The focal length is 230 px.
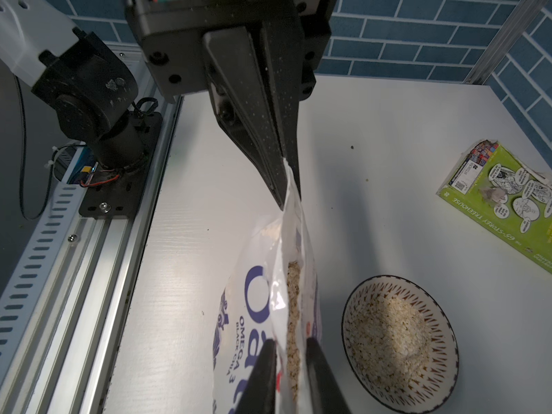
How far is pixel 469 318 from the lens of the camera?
28.0 centimetres

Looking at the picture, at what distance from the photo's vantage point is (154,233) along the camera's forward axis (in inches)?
12.67

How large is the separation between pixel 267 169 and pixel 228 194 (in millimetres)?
242

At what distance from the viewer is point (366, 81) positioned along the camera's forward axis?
1.774ft

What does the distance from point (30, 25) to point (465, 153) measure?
56.3cm

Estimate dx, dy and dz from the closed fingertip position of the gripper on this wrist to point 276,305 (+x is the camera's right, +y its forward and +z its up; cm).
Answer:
(-0.4, -0.4, 1.8)

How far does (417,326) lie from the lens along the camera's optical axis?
24.9cm

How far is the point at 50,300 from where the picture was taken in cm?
27.5

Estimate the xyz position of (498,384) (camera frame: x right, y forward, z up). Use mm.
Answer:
(251, 246, -187)

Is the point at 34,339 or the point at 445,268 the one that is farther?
the point at 445,268

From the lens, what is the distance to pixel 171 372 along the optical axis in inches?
9.58

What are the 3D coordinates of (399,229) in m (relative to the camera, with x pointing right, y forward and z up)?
(0.185, 0.340, -0.033)

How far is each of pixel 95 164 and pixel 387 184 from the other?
468 mm

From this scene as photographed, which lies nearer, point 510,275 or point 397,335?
point 397,335

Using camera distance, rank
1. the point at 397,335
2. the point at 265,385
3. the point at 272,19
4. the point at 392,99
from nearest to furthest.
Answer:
the point at 265,385 < the point at 272,19 < the point at 397,335 < the point at 392,99

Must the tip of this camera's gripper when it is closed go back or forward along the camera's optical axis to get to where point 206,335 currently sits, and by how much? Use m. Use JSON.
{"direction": "forward", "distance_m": 0.168}

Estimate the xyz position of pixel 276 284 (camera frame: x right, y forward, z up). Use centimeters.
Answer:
(0.0, 9.3, -2.9)

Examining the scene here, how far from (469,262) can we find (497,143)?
0.20 metres

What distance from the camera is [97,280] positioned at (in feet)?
0.95

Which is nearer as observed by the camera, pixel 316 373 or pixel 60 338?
pixel 316 373

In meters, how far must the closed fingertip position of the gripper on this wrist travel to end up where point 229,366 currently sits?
0.05

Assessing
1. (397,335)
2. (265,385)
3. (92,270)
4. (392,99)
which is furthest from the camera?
(392,99)

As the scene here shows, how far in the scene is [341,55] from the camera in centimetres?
53.8

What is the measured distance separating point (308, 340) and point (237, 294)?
0.06m

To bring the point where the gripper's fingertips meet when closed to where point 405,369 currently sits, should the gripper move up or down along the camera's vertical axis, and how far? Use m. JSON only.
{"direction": "down", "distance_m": 0.105}

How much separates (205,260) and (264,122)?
236mm

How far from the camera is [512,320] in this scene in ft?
0.92
